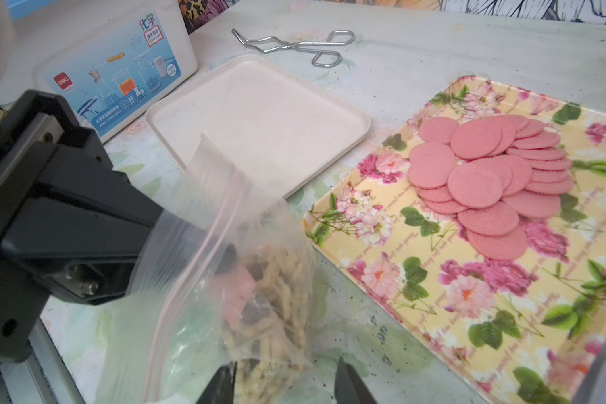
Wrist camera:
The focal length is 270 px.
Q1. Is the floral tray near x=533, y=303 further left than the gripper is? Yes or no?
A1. no

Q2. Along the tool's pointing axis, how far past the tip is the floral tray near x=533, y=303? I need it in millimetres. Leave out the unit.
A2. 94

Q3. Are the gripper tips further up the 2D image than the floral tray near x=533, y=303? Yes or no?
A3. no

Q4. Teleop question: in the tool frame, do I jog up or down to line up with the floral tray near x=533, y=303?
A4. down

